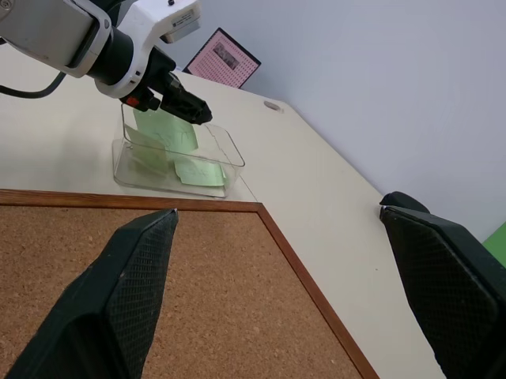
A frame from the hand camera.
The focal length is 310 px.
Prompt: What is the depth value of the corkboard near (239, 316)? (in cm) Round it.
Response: 26 centimeters

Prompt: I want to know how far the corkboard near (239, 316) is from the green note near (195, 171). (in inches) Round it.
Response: 7 inches

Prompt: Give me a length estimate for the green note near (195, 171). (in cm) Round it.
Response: 6 centimeters

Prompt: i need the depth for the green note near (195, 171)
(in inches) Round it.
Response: 15 inches

